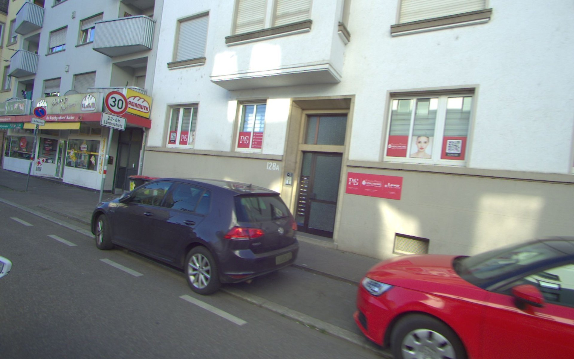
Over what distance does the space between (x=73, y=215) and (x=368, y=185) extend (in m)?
7.64

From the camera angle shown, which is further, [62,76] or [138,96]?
[62,76]

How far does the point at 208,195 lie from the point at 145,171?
867cm

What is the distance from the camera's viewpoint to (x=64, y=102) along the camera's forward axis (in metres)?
13.1

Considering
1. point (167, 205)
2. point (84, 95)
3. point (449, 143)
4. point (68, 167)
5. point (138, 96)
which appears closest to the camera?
point (167, 205)

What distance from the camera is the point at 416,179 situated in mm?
6480

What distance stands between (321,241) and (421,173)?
2842 mm

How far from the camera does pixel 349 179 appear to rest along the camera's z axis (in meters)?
7.25

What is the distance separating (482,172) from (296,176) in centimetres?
448

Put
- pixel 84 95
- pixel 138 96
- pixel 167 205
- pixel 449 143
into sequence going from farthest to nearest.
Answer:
pixel 84 95 → pixel 138 96 → pixel 449 143 → pixel 167 205

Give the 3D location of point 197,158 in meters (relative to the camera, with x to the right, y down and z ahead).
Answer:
(-3.10, -0.96, 10.08)

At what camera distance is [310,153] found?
335 inches

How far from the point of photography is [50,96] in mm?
16686

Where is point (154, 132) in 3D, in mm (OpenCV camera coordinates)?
(-5198, -2078, 11468)

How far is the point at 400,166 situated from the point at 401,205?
33.2 inches

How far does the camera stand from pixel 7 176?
17.0 metres

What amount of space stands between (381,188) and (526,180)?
8.67 feet

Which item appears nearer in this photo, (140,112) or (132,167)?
(140,112)

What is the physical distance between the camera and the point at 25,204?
9069 millimetres

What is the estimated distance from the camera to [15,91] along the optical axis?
1942cm

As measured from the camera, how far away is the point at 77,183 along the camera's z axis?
14.3 meters

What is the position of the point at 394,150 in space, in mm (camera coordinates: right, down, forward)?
(2522, -833, 6991)
